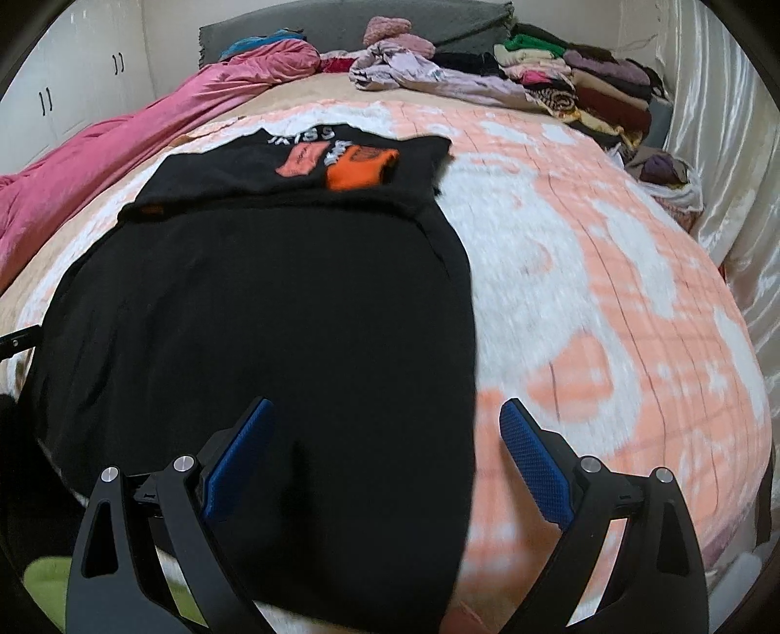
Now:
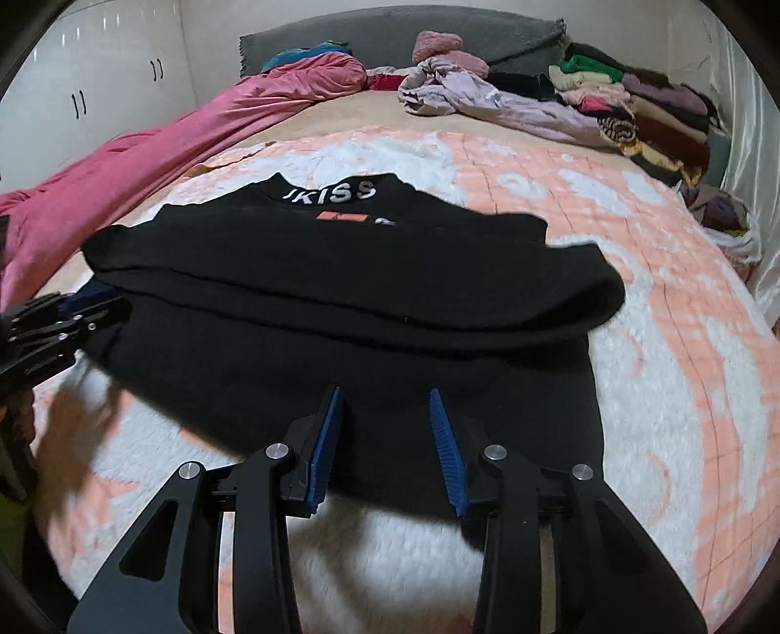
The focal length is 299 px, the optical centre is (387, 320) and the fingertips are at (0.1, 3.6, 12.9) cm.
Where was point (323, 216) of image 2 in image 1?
[297, 149]
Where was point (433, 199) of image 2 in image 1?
[374, 135]
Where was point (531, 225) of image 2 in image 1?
[440, 141]
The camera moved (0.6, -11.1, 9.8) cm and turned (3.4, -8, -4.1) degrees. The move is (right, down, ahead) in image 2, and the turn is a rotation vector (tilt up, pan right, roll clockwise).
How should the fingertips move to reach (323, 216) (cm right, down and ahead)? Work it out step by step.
Match in image 1: (297, 149)
Lens distortion: too large to triangulate
Estimated depth ≈ 22.4 cm
Right of the camera ≈ -5.1 cm
Down from the camera ≈ -8.3 cm
Offset = (right, down, depth) - fingertips = (-5.1, -8.3, 22.4) - (0.1, 3.6, 12.9) = (-5.2, -11.9, 9.5) cm
Is that point where the fingertips would close? no
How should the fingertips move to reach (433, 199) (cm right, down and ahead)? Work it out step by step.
Match in image 1: (374, 135)
Lens distortion: too large to triangulate
Estimated depth ≈ 24.5 cm
Right of the camera ≈ 4.0 cm
Down from the camera ≈ -10.6 cm
Offset = (right, down, depth) - fingertips = (4.0, -10.6, 24.5) - (0.1, 3.6, 12.9) = (3.9, -14.2, 11.6) cm
Is that point where the fingertips would close? no
